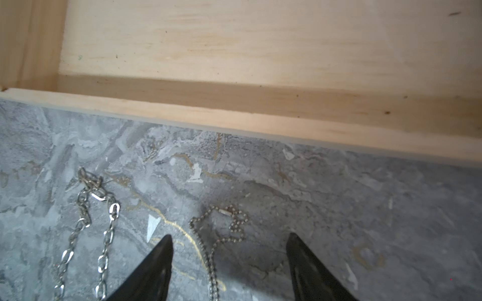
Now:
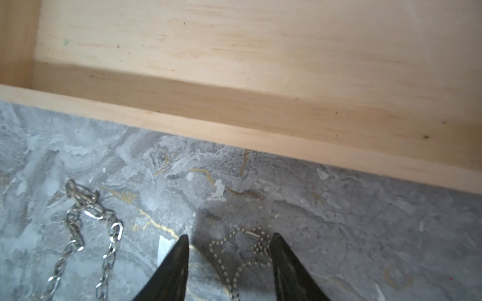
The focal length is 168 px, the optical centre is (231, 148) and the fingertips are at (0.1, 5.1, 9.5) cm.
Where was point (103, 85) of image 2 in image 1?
[105, 88]
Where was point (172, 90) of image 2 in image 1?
[157, 88]
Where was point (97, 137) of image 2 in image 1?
[101, 132]
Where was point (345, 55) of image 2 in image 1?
[304, 43]
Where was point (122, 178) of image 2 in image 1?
[120, 165]
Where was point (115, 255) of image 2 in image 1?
[114, 231]
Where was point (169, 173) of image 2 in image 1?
[156, 160]
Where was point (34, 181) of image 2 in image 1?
[56, 170]
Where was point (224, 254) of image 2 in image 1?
[202, 231]
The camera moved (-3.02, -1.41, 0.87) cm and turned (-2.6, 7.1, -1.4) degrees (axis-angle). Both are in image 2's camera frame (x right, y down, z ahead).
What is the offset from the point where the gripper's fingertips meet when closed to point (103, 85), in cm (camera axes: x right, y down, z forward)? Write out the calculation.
Same point in image 1: (105, 88)
Lens distortion: small
With the camera's turn undone = (105, 88) rotated by (2.6, -7.1, 1.4) degrees = (68, 68)
Disparity in x = 68 - 103 = -35 px
Pixels from centre = 68 - 231 = -163 px
Depth = (focal length * move right - pixels from centre * move ahead) / disparity = (168 * (-3.02) - (-163) * 0.87) / (-35) = (-507.36 - (-141.81)) / (-35) = -365.55 / (-35) = 10.4 cm
Right of the camera ~ -7.9 cm
Down from the camera ~ -3.6 cm
Offset = (right, down, depth) - fingertips = (-7.9, -3.6, 10.4) - (0.1, 5.1, 9.5) = (-8.0, -8.7, 0.9) cm
Would the fingertips close on that exact spot? no
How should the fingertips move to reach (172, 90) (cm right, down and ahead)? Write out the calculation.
Same point in image 1: (157, 88)
Lens distortion: small
With the camera's turn undone = (157, 88) rotated by (2.6, -7.1, 1.4) degrees = (131, 73)
Disparity in x = 131 - 172 = -41 px
Pixels from centre = 131 - 231 = -100 px
Depth = (focal length * move right - pixels from centre * move ahead) / disparity = (168 * (-3.02) - (-100) * 0.87) / (-41) = (-507.36 - (-87)) / (-41) = -420.36 / (-41) = 10.3 cm
Right of the camera ~ -3.6 cm
Down from the camera ~ -3.3 cm
Offset = (right, down, depth) - fingertips = (-3.6, -3.3, 10.3) - (0.1, 5.1, 9.5) = (-3.7, -8.4, 0.8) cm
Would the fingertips close on that exact spot? no
